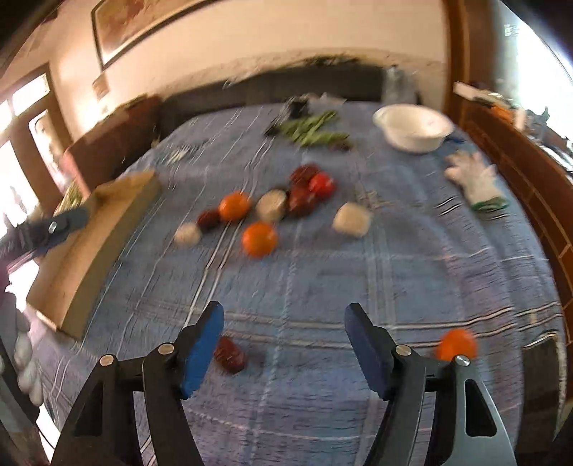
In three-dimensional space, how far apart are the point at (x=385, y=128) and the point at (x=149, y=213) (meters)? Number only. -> 0.41
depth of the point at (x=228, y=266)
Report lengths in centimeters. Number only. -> 21
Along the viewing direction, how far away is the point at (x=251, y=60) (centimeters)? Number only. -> 113
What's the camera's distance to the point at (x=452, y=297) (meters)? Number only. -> 0.15
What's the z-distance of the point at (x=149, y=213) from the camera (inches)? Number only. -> 12
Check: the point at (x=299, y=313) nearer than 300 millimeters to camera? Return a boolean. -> True
